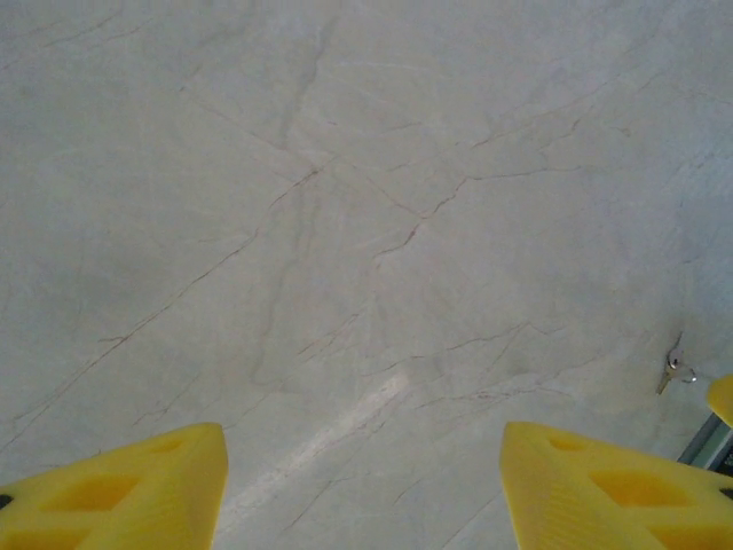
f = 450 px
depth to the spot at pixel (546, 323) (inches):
9.9
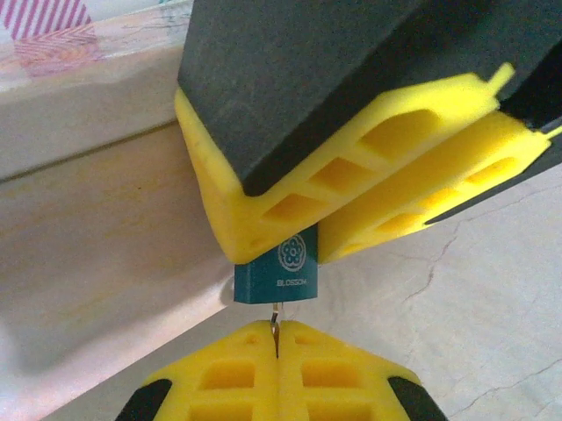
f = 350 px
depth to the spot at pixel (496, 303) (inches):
6.8
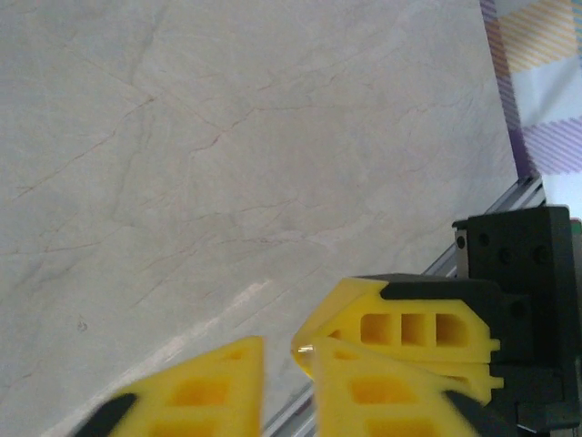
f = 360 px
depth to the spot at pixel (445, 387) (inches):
2.6
